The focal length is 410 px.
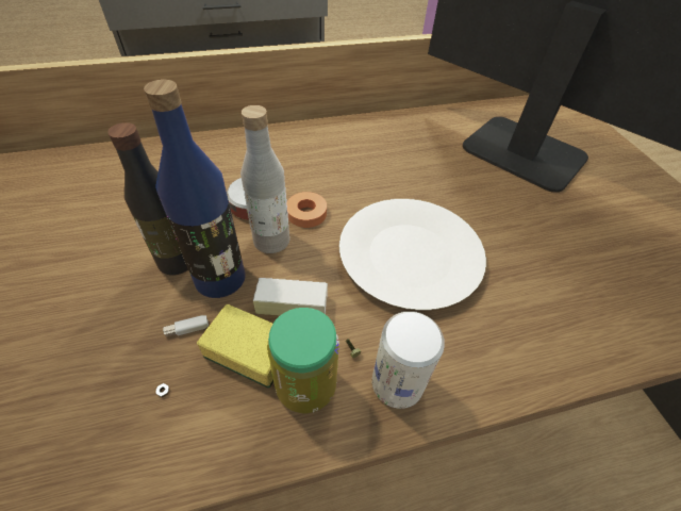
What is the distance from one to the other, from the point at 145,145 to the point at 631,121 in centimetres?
90.1

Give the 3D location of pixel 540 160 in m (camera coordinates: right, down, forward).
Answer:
(0.404, -0.193, 0.827)

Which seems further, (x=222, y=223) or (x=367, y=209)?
(x=367, y=209)

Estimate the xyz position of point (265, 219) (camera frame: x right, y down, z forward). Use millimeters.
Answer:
(-110, -52, 597)

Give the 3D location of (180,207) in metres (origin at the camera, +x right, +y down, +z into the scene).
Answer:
(-0.180, -0.054, 0.459)

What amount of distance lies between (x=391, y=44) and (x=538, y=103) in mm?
329

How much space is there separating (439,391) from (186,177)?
0.40 metres

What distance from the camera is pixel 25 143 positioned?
824 mm

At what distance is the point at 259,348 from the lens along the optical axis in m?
0.50

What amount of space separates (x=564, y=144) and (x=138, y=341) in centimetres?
88.4

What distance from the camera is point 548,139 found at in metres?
0.88

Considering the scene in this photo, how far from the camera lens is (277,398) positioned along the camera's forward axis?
0.50 m

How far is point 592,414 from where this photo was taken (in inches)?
48.15

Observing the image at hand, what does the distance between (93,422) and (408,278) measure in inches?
17.73

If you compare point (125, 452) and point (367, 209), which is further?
point (367, 209)

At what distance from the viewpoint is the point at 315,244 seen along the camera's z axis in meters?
0.67

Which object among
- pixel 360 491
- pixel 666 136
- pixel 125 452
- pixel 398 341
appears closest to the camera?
pixel 398 341

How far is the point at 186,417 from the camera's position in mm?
485

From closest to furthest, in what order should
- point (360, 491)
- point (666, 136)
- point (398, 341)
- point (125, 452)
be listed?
point (398, 341), point (125, 452), point (666, 136), point (360, 491)

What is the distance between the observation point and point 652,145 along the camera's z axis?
2.17 meters

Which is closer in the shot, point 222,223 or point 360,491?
point 222,223

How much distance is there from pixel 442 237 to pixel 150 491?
529 mm

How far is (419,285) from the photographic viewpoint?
2.030ft
